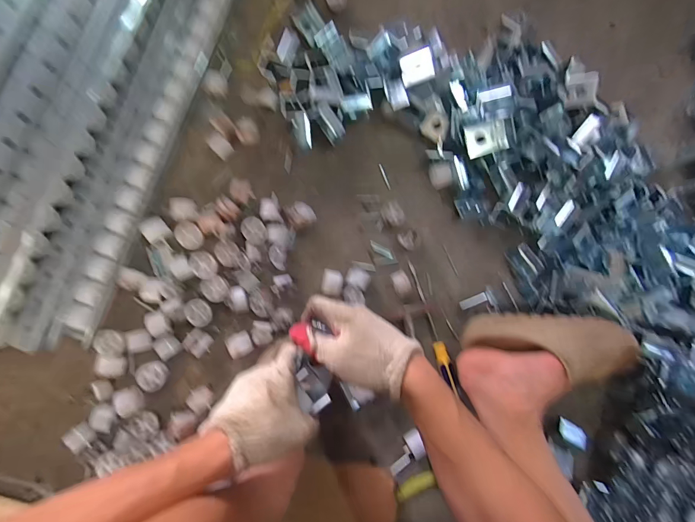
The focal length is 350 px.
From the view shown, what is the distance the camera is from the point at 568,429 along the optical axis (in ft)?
1.909

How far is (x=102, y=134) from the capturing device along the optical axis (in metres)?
0.480

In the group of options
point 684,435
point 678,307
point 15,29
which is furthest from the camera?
point 678,307

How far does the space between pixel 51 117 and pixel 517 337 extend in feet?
2.296

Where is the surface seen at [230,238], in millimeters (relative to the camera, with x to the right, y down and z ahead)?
(-181, -35, 548)

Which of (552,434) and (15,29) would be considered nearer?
(15,29)

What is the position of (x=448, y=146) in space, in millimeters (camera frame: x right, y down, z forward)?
(173, -197, 609)

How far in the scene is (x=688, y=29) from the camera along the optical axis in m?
0.718

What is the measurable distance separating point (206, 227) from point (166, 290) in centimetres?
11.1

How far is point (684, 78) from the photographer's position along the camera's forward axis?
2.319 ft

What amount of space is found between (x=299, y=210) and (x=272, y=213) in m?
0.048

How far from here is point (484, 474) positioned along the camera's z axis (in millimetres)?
317

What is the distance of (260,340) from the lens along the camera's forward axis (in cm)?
53.5

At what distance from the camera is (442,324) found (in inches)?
23.46

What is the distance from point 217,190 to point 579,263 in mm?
612

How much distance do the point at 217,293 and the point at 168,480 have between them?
290 mm

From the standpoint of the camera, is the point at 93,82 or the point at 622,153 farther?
the point at 622,153

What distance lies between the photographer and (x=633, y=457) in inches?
21.89

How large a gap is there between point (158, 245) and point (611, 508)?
0.796m

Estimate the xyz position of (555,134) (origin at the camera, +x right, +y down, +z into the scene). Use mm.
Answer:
(352, -213, 597)

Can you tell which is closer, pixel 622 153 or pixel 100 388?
pixel 100 388

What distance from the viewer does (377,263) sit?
594 mm

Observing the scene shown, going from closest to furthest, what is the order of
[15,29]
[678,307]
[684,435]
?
[15,29], [684,435], [678,307]
